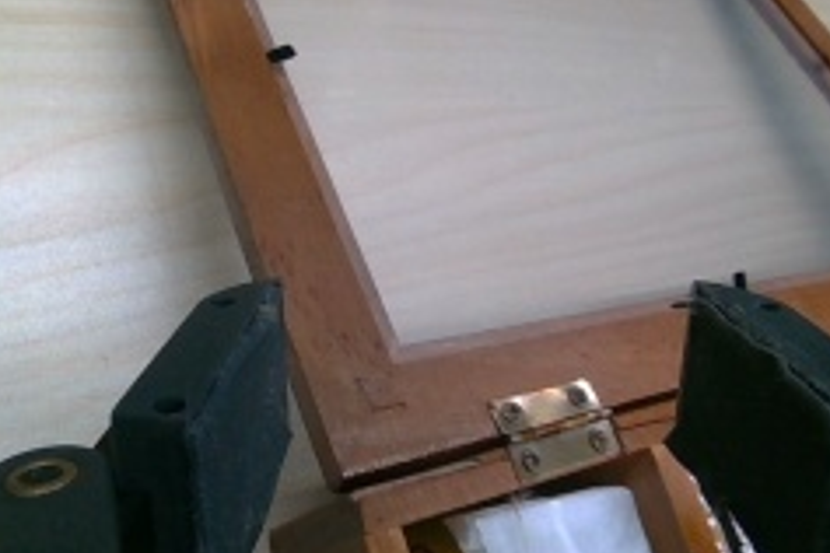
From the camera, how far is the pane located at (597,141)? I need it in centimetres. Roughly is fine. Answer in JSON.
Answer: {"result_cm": 26}
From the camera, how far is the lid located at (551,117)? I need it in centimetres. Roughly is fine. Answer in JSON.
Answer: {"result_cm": 25}
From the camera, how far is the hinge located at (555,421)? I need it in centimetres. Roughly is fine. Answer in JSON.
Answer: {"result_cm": 14}
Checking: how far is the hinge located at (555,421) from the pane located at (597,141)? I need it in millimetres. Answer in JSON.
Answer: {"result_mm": 142}
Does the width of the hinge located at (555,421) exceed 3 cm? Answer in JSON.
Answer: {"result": false}
